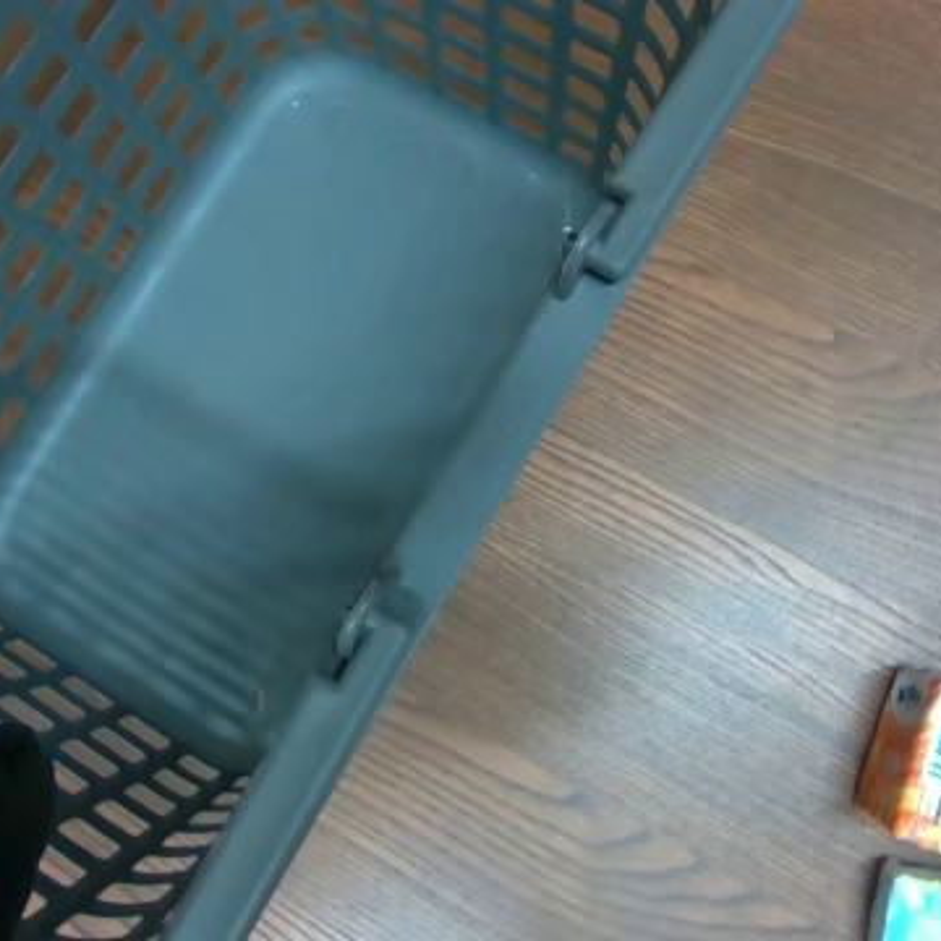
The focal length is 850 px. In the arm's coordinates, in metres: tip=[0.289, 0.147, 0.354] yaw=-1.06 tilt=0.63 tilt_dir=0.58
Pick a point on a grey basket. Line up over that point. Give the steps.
Grey basket: pixel (147, 275)
Spot straight below the gripper: (531, 653)
Offset right in the image: about -0.211 m
Offset up in the image: about 0.201 m
Image right, in the arm's axes = (cos(yaw), sin(yaw)) = (cos(-1.06), sin(-1.06)) = (0.489, -0.872)
Image up, in the arm's axes = (-sin(yaw), cos(yaw)) = (0.872, 0.489)
Move = offset right * image right + offset up * image up = -0.211 * (0.489, -0.872) + 0.201 * (0.872, 0.489) = (0.072, 0.282) m
New position = tip + move = (0.289, 0.147) + (0.072, 0.282) = (0.361, 0.429) m
Distance to move = sqrt(0.072^2 + 0.282^2) = 0.291 m
Already lined up (within 0.02 m)? 0.291 >= 0.02, so no
